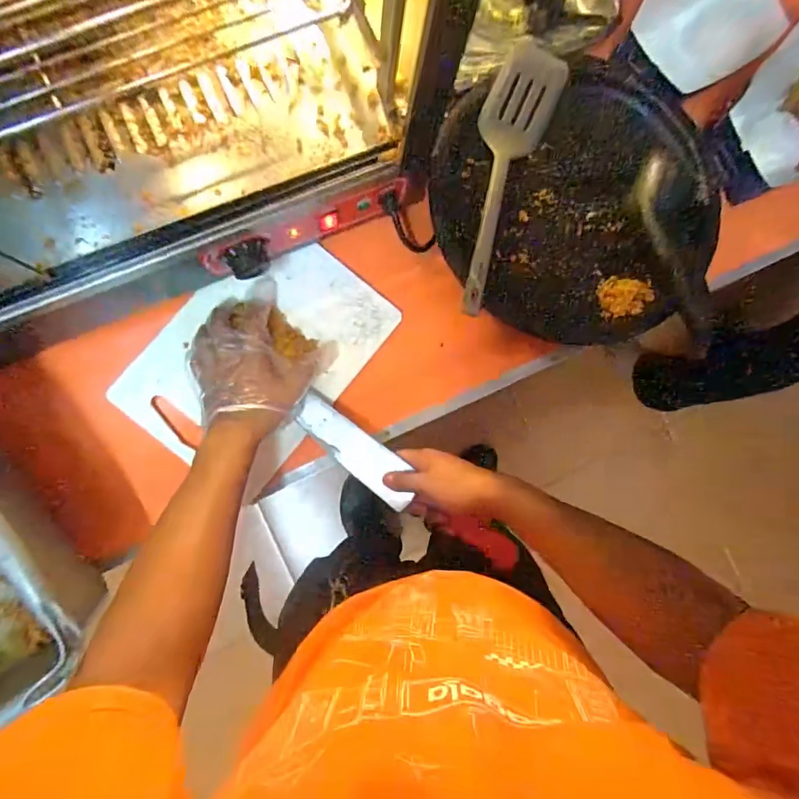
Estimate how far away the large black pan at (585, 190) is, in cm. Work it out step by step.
Edge pixels: (427, 200), (720, 200)
Physical size: about 35.2 cm
Apparent size = 720 - 427 = 293 px
Focal length: about 480 px
Depth = focal length * physical size / apparent size = 480 * 35.2 / 293 = 57.7 cm
